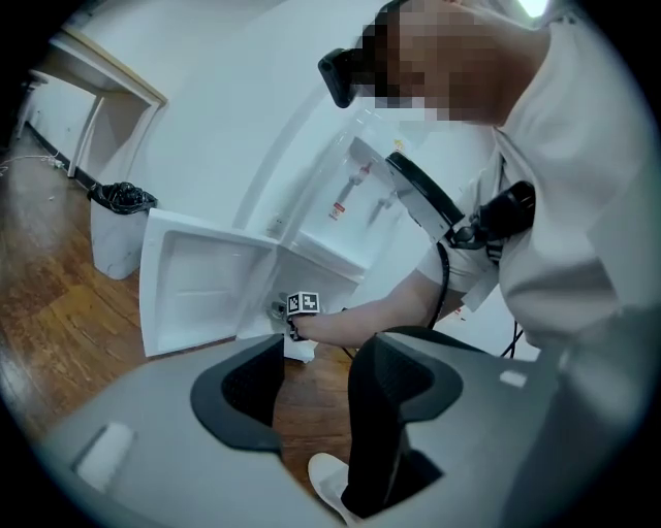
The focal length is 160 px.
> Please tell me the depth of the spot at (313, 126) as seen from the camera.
640 millimetres.
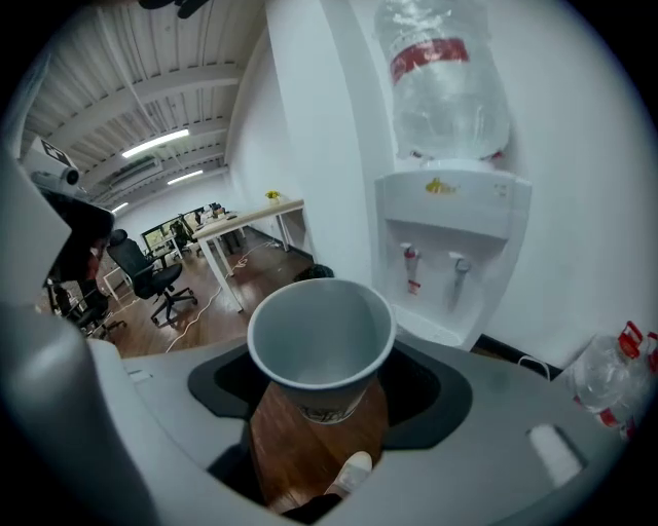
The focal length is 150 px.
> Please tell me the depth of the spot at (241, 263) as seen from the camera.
2287 millimetres.
